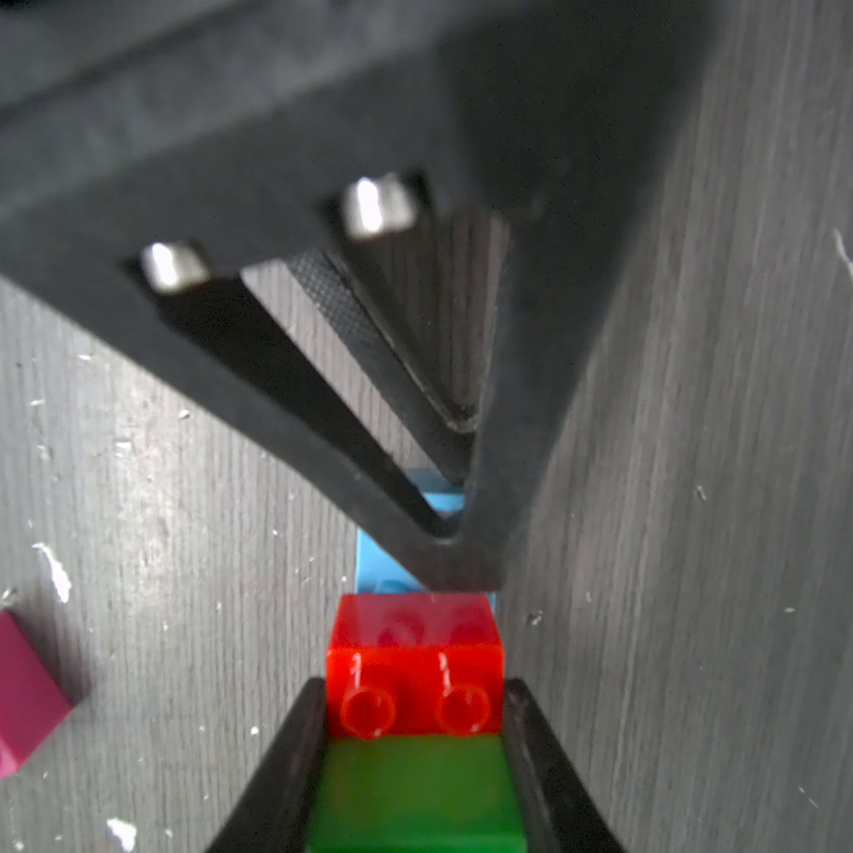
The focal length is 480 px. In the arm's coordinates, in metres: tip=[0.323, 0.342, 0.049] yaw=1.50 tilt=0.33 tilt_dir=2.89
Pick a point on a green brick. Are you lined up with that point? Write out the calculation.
Green brick: at (415, 790)
Spot straight below the gripper: (436, 701)
Gap right in the picture: about -0.004 m
Gap up in the picture: about 0.002 m
Picture right, in the arm's axes = (cos(yaw), sin(yaw)) = (cos(1.50), sin(1.50)) = (0.071, 0.997)
Picture up, in the arm's axes = (-sin(yaw), cos(yaw)) = (-0.997, 0.071)
Move = gap right * picture right + gap up * picture up = -0.004 * (0.071, 0.997) + 0.002 * (-0.997, 0.071) = (-0.002, -0.004) m
New position = tip + move = (0.323, 0.342) + (-0.002, -0.004) = (0.321, 0.338) m
Distance to move = sqrt((-0.002)^2 + (-0.004)^2) = 0.004 m
Lined up (within 0.02 m)? 0.004 < 0.02, so yes
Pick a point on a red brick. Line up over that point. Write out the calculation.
Red brick: at (415, 648)
Spot straight below the gripper: (436, 701)
Gap right in the picture: about -0.004 m
Gap up in the picture: about 0.018 m
Picture right, in the arm's axes = (cos(yaw), sin(yaw)) = (cos(1.50), sin(1.50)) = (0.071, 0.997)
Picture up, in the arm's axes = (-sin(yaw), cos(yaw)) = (-0.997, 0.071)
Move = gap right * picture right + gap up * picture up = -0.004 * (0.071, 0.997) + 0.018 * (-0.997, 0.071) = (-0.018, -0.003) m
New position = tip + move = (0.323, 0.342) + (-0.018, -0.003) = (0.305, 0.339) m
Distance to move = sqrt((-0.018)^2 + (-0.003)^2) = 0.018 m
Already lined up (within 0.02 m)? 0.018 < 0.02, so yes
